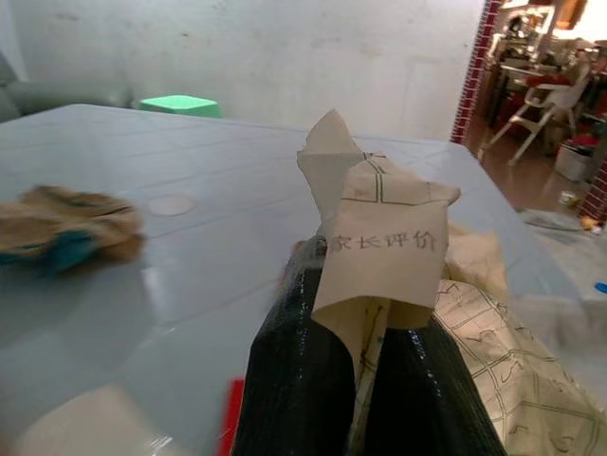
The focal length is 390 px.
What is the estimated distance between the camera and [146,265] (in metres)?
0.289

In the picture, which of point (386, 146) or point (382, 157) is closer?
point (382, 157)

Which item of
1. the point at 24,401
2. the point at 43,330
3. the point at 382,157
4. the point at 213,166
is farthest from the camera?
the point at 213,166

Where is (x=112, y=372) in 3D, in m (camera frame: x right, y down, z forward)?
(-0.099, 0.076, 0.198)

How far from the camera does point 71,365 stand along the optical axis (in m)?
0.200

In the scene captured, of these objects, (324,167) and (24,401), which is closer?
(324,167)

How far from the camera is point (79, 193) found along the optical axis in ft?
1.035

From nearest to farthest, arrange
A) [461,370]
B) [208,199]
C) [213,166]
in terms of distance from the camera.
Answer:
[461,370] < [208,199] < [213,166]

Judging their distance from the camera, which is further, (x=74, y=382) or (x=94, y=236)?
(x=94, y=236)

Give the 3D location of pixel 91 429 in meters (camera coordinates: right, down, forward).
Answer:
(-0.092, 0.088, 0.166)

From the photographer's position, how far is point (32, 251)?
9.39 inches

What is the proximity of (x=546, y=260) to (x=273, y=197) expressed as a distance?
27.2 cm

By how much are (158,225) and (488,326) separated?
0.309 meters

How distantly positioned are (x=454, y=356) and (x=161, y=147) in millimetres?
591

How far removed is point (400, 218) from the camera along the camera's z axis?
6.7 cm

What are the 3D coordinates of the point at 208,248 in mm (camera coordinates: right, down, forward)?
(-80, 20, 320)

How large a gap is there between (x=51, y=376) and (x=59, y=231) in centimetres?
9.5

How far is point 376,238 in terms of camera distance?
64 millimetres

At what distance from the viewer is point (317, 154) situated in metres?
0.105

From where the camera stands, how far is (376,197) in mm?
71

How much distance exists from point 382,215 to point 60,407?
7.31 inches

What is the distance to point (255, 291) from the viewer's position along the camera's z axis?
27.0cm

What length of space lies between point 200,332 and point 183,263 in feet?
0.267
